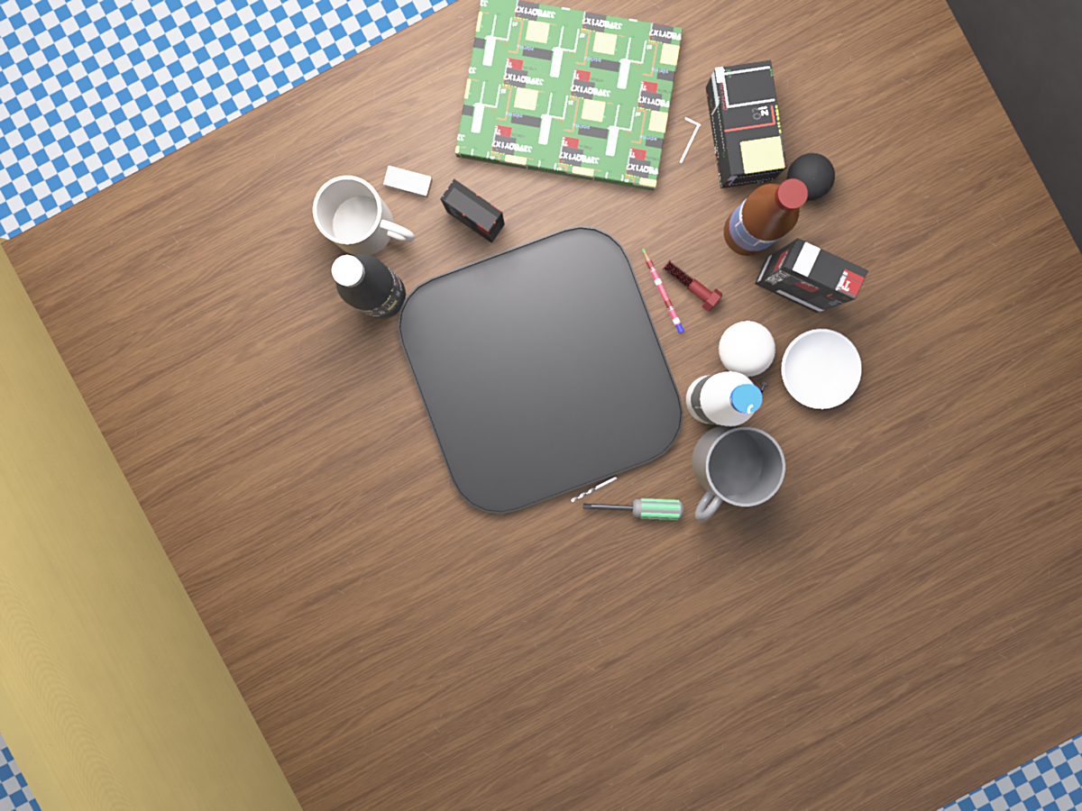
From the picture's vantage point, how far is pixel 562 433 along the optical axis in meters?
1.28

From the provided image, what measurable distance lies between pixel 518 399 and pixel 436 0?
0.96 meters

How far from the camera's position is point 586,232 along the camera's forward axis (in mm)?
1283

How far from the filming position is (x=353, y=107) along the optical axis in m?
1.29

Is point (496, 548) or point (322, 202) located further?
point (496, 548)

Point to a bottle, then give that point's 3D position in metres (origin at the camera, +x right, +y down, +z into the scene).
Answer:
[765, 217], at (0.241, -0.202, 1.119)

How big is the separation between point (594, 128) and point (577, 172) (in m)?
0.06

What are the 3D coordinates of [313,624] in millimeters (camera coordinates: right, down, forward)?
(-282, 272, 1286)

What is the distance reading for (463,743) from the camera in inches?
50.64

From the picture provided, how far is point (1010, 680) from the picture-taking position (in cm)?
128.6

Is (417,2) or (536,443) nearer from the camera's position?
(536,443)

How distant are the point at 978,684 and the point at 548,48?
0.94 m

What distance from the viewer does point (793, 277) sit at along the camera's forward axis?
1154mm

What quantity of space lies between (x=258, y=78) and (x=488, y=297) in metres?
0.88

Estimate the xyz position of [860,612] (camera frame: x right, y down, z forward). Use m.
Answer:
(0.396, 0.256, 1.286)

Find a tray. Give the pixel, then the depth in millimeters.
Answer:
[540,369], 1283 millimeters

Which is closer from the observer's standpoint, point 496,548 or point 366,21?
point 496,548

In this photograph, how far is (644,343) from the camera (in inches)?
50.52

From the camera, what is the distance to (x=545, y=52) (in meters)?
1.26
